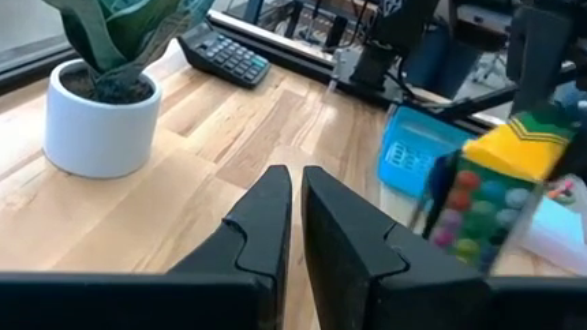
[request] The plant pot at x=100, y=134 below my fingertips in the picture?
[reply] No.
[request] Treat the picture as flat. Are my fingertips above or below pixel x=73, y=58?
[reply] The fingertips appear below pixel x=73, y=58 in the picture.
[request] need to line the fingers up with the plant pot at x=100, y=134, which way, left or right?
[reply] That's left.
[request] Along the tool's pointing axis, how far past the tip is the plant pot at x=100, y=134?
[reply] Close to 24.8 cm.
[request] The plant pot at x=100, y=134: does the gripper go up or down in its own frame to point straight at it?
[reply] Go down.
